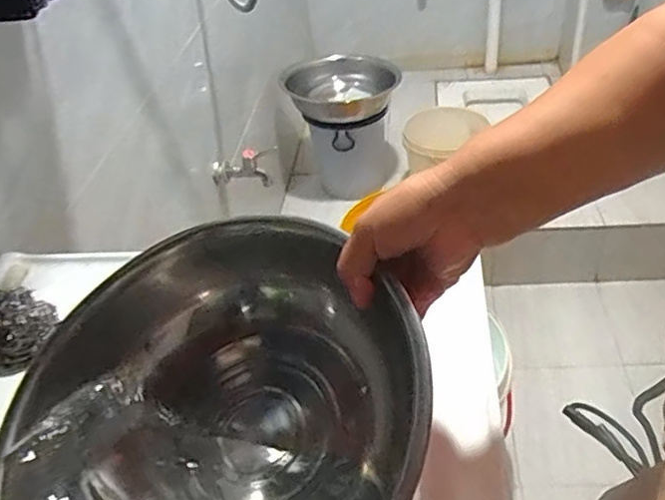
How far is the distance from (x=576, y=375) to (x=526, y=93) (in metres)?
1.266

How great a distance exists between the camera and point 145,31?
114.6 centimetres

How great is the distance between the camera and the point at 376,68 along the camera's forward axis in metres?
1.681

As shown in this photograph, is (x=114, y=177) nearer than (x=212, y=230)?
No

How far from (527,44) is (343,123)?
1096 mm

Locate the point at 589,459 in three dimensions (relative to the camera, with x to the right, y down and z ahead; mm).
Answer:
(551, 444, 1247)

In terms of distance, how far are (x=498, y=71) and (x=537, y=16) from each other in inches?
10.16

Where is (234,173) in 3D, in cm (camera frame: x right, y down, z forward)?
(-19.6, -16.2, 124.7)

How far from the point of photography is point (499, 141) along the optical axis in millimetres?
358

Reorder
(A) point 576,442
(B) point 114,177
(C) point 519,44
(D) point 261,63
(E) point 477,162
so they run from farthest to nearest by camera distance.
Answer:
(C) point 519,44, (D) point 261,63, (A) point 576,442, (B) point 114,177, (E) point 477,162

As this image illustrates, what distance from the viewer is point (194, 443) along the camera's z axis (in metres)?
0.439

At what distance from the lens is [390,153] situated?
1.942 m

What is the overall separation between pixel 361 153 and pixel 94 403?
1537mm

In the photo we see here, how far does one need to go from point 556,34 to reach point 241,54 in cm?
129.9

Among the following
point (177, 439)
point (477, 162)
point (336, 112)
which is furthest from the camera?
point (336, 112)

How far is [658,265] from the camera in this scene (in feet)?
5.319

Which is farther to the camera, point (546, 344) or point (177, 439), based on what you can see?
point (546, 344)

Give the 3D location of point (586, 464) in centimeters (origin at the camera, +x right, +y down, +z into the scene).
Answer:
(54.2, 45.2, 124.1)

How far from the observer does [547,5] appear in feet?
6.985

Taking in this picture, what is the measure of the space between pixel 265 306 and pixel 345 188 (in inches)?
57.56

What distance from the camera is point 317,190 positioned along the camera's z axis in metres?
1.836

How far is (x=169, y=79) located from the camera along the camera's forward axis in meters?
1.300
